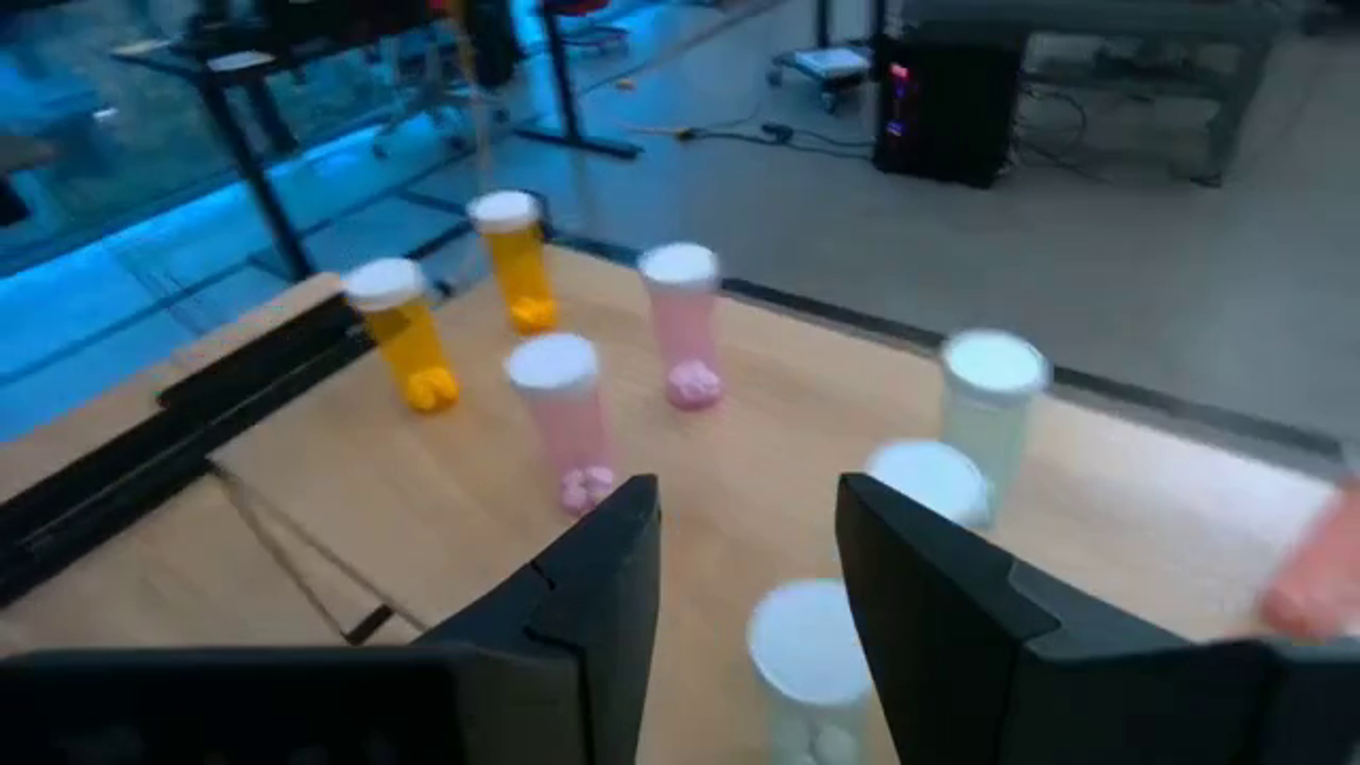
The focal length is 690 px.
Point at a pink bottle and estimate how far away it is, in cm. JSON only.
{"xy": [676, 266], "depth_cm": 24.0}
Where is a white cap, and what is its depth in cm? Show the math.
Pixel: (804, 649)
Edge pixels: (786, 583), (821, 706)
Size in the image = √((821 − 786)² + (706 − 583)²) = 128 px
Physical size ≈ 2.5 cm
Depth = focal length × physical size / size in the image = 690 × 2.5 / 128 = 13.5 cm
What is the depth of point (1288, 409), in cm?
155.8
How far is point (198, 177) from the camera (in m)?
3.051
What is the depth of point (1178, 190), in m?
2.365
